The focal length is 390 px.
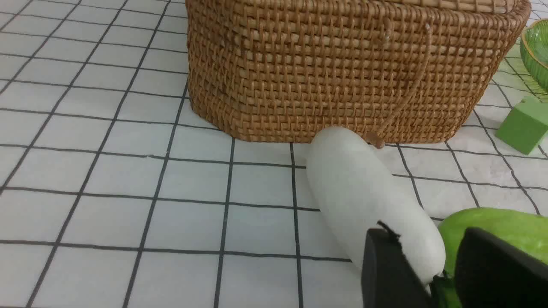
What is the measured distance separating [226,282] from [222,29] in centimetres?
16.5

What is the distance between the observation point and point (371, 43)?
0.27m

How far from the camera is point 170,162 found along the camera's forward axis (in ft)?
0.94

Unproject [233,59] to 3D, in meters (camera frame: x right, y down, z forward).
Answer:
(-0.030, -0.070, 0.270)

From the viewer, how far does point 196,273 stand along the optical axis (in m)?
0.23

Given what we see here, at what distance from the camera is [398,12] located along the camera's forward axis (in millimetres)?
257

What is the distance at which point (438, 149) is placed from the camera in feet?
1.13

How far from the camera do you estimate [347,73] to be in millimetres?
282

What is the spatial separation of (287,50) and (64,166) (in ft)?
0.57

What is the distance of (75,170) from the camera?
27.0 centimetres

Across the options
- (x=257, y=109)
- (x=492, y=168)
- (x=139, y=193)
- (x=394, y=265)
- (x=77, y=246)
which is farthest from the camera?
(x=492, y=168)

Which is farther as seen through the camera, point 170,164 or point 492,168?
point 492,168

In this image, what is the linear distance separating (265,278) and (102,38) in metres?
0.30

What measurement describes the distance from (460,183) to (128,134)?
0.881 feet

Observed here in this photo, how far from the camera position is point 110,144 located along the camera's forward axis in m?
0.29

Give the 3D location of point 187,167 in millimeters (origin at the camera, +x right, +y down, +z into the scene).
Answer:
(-66, 6, 287)

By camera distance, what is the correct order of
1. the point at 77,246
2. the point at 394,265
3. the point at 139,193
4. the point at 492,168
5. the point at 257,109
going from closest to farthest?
1. the point at 394,265
2. the point at 77,246
3. the point at 139,193
4. the point at 257,109
5. the point at 492,168

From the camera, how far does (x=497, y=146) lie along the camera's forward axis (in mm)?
358

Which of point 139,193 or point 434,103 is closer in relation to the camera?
point 139,193

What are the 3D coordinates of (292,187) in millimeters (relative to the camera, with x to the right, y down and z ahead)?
(12, 21, 287)

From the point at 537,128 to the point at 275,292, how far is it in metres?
0.28

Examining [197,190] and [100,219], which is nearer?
[100,219]

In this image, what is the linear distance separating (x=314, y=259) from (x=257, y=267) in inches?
1.48
